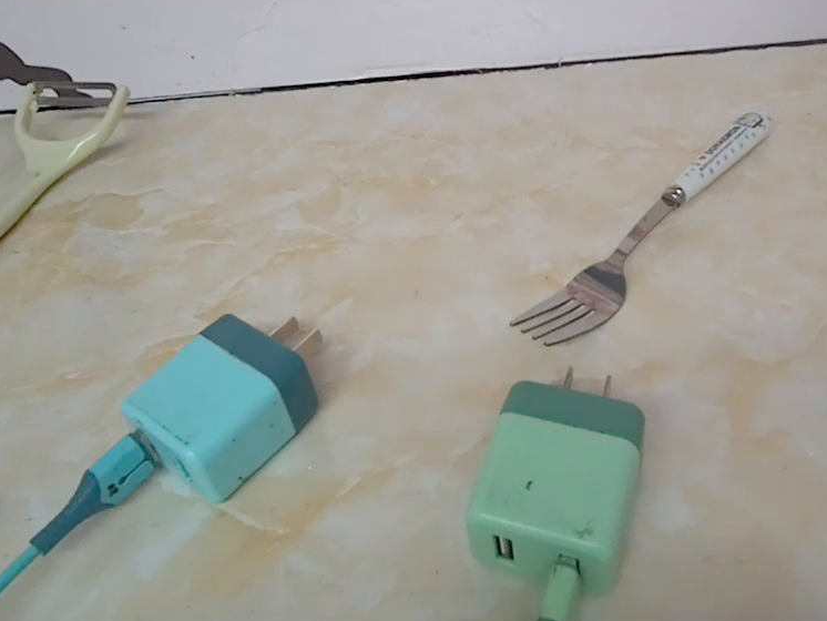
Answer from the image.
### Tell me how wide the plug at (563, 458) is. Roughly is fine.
roughly 41 mm

